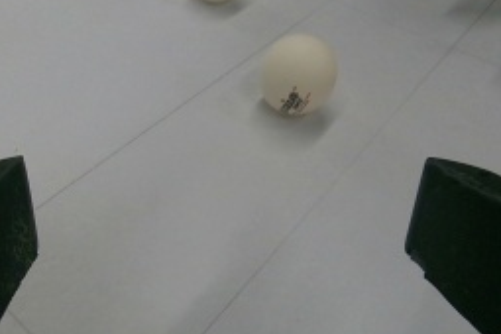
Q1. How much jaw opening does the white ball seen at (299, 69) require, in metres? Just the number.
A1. 0.037

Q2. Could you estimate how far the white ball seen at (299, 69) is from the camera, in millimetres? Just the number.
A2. 207

